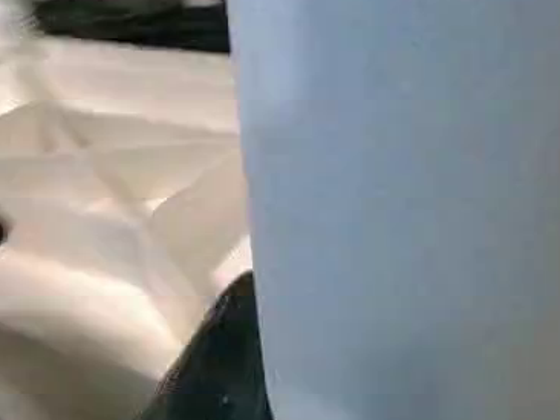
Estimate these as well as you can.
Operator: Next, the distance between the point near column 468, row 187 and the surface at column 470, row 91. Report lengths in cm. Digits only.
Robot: 0.8
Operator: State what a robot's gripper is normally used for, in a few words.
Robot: Grasping and holding objects
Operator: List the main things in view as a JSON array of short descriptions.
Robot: ["large smooth pale blue-grey surface", "creased cream-coloured material", "dark object at the bottom", "dark strip at the top left"]
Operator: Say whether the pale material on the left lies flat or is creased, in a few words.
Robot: Creased, with angular folds
